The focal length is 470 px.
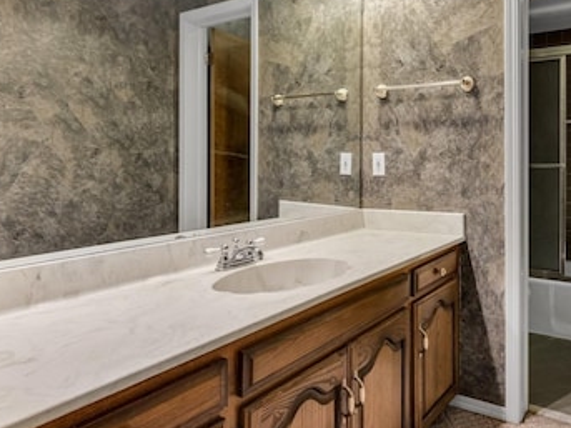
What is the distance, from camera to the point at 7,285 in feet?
4.04

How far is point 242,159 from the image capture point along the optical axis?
73.9 inches

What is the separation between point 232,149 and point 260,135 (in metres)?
0.20

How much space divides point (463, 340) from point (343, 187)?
91 centimetres

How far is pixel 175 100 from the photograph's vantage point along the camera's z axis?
156 cm

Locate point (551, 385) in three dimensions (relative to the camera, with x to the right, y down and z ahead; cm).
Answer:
(136, 87, 224)

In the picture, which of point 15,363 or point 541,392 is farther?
point 541,392

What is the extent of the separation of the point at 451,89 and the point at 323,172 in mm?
718

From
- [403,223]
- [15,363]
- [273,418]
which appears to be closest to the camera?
[15,363]

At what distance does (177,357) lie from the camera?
90cm

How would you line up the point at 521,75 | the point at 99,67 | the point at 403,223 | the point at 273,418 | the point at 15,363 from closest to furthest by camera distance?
the point at 15,363 → the point at 273,418 → the point at 99,67 → the point at 521,75 → the point at 403,223

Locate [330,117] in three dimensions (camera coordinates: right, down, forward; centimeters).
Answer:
(23, -47, 221)

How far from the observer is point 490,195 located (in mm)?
1919

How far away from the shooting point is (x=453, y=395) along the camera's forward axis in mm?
2060

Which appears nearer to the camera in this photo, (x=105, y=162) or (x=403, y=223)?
(x=105, y=162)

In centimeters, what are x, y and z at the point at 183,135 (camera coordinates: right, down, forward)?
(-32, -26, 160)

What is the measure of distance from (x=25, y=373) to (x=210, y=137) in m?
1.01

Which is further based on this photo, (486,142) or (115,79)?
(486,142)

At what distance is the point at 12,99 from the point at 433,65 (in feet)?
5.24

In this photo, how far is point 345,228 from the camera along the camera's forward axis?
2231 mm

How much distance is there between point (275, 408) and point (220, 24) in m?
1.28

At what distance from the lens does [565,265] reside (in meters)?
3.42

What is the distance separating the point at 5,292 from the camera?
123 centimetres
